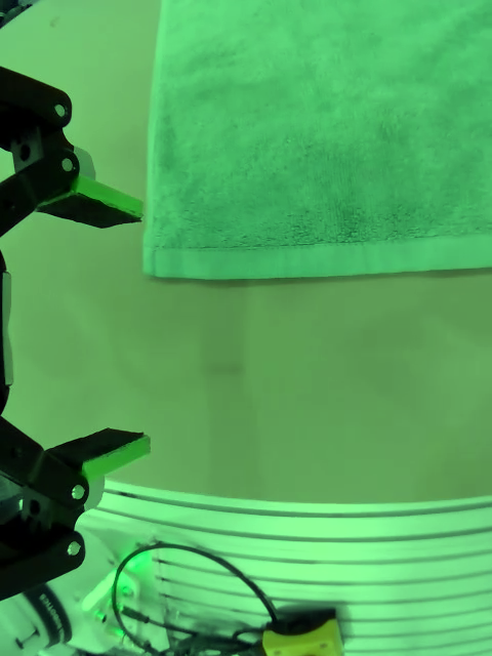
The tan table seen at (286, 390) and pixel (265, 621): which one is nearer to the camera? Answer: the tan table seen at (286, 390)
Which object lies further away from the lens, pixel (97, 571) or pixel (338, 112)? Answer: pixel (97, 571)
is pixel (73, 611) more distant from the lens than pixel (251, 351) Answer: yes
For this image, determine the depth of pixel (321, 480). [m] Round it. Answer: approx. 0.20 m
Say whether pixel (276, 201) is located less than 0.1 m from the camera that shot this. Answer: no
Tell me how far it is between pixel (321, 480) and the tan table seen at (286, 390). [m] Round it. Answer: approx. 0.06 m
